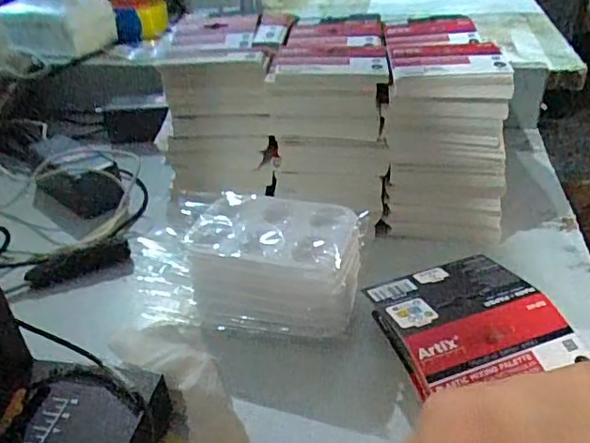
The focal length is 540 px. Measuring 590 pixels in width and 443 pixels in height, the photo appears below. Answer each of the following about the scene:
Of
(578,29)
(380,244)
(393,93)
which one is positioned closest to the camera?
(393,93)

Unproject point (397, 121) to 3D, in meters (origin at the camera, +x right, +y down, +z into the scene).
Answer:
(0.090, -0.088, 0.472)

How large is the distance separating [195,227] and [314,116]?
0.487ft

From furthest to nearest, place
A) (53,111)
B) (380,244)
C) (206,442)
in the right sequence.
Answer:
(53,111) > (380,244) > (206,442)

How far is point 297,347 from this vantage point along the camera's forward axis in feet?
1.333

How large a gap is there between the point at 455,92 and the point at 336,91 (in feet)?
0.330

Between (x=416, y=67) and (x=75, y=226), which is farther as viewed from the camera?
(x=75, y=226)

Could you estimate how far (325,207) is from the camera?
0.431 m

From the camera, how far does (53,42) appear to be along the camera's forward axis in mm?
844

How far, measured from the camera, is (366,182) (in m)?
0.504

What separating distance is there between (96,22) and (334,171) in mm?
559

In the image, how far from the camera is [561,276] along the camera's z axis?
0.457m

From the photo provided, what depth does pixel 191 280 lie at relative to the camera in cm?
40.7

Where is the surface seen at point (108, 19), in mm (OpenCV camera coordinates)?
(-301, -327, 871)

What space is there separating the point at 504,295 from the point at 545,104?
42.6 cm

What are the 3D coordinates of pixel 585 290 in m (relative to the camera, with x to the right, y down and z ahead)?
(0.239, 0.057, 0.443)

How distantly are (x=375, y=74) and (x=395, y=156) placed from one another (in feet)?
0.243

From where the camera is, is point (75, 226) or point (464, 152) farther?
point (75, 226)

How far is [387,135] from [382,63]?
0.215ft

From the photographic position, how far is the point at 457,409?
184mm

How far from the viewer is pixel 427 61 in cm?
47.5

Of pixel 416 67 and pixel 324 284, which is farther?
pixel 416 67

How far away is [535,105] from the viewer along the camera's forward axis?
0.691 metres
